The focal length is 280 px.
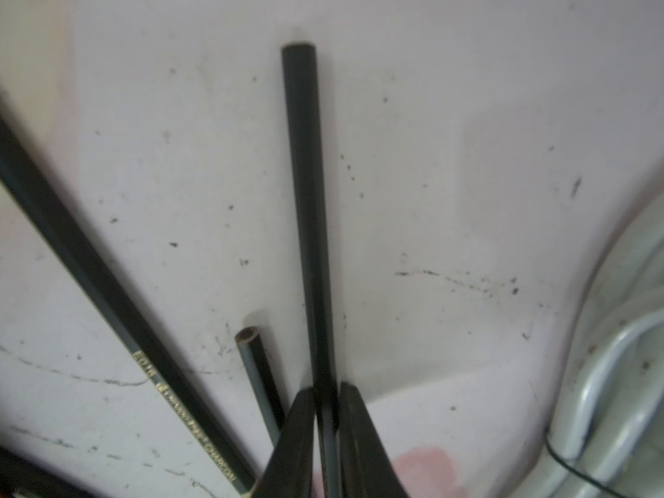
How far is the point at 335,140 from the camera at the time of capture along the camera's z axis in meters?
0.069

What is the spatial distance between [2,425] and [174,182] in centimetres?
10.6

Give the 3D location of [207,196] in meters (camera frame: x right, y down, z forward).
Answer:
(-0.033, -0.013, 0.072)

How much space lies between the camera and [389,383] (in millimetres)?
98

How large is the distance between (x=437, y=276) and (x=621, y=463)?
0.077 metres

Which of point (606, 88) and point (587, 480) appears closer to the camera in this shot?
point (606, 88)

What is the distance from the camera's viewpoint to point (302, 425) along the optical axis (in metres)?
0.075

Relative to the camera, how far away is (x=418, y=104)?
0.222 feet

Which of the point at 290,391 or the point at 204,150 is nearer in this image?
the point at 204,150

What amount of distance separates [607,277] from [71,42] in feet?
0.482

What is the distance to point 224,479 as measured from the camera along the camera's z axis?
110 mm

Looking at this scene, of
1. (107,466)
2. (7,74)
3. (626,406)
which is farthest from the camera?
(107,466)

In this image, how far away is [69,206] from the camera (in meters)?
0.070

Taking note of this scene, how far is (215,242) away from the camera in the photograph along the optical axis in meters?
0.076

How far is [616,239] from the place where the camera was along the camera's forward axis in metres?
0.084

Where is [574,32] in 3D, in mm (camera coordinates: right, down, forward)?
(56, -46, 65)

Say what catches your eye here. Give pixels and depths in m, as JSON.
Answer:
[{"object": "black pencil", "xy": [309, 215], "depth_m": 0.070}, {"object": "shorter pencil", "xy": [260, 380], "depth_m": 0.087}]

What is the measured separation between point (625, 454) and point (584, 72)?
0.102 metres
